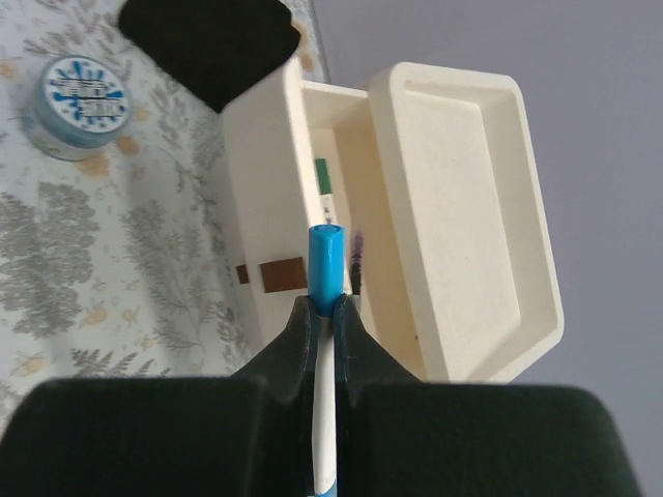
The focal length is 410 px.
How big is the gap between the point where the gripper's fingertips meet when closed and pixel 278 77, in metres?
0.167

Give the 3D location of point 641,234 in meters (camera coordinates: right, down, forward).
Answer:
(0.328, -0.020, 0.426)

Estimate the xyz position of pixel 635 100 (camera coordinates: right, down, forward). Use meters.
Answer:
(0.309, -0.155, 0.409)

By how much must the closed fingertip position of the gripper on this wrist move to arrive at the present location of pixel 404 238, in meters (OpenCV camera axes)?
(0.055, -0.030, 0.151)

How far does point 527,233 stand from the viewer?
0.415 m

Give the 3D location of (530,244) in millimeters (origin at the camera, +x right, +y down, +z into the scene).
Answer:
(204, -8, 416)

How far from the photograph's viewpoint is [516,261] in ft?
1.397

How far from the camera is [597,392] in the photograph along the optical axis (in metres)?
0.483

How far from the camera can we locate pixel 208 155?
460 millimetres

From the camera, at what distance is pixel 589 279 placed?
0.467m

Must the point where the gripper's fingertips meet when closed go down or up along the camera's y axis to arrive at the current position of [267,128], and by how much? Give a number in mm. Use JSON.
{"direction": "up", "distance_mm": 99}

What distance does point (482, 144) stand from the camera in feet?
1.349

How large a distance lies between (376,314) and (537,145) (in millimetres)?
291

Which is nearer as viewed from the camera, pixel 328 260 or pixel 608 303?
pixel 328 260

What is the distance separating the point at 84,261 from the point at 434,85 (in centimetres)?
33.5

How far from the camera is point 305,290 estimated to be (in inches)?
10.36

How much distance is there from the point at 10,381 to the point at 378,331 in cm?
30.1

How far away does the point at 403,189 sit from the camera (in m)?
0.294

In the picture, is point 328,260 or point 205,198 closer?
point 328,260

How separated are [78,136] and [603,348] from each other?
1.880 feet

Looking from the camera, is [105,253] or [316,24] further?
[316,24]

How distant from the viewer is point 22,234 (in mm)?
328

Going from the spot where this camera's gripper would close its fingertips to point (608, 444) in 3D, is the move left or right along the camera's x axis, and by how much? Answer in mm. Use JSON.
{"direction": "right", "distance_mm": 22}

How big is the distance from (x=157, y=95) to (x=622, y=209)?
0.510 m

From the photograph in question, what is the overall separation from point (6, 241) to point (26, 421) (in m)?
0.372

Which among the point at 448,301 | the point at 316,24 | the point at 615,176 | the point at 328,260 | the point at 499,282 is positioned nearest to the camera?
the point at 328,260

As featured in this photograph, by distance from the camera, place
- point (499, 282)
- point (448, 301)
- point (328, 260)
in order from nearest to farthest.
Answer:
point (328, 260) < point (448, 301) < point (499, 282)
